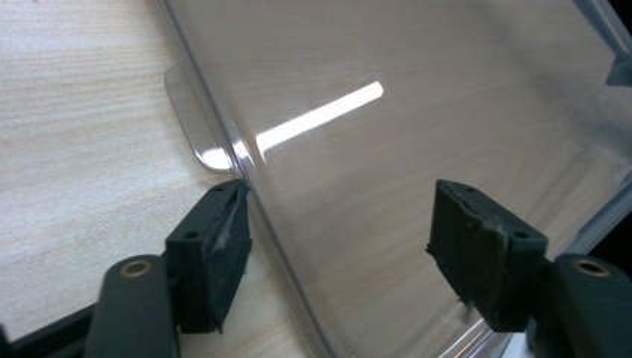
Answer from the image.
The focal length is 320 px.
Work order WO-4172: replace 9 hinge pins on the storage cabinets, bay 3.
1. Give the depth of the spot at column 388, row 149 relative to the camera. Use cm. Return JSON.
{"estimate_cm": 16.0}
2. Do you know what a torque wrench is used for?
A torque wrench is used to tighten a bolt or nut to a set torque.
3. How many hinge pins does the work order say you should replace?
9 hinge pins
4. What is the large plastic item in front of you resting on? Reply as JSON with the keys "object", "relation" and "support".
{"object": "clear plastic item", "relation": "on", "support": "light wood-grain surface"}
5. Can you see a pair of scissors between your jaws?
No, I can't see any scissors between my jaws.
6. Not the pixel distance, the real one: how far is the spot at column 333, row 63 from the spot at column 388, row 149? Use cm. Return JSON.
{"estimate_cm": 5.4}
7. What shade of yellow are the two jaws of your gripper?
The jaws of my gripper aren't yellow; they are black.
